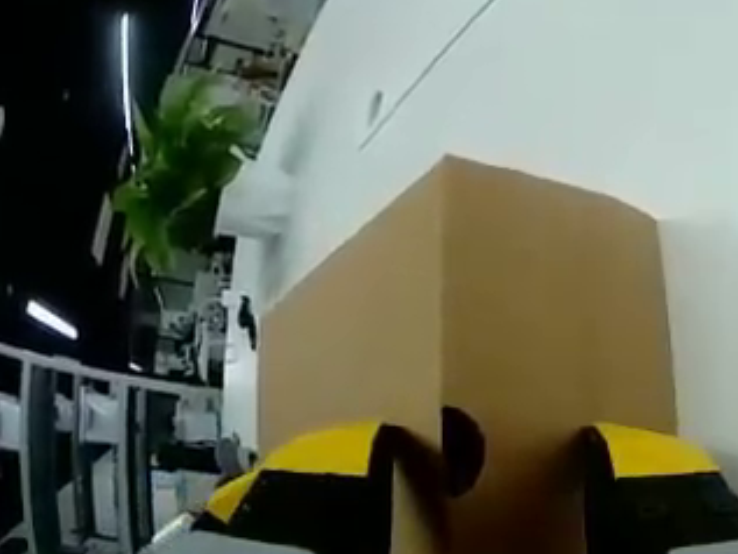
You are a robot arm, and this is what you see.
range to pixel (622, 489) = 8.1 cm
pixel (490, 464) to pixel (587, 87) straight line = 18.3 cm
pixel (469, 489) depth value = 10.3 cm
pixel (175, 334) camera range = 534.6 cm
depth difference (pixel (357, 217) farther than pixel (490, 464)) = 39.4 cm
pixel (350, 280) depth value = 17.9 cm
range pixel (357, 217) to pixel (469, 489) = 41.3 cm
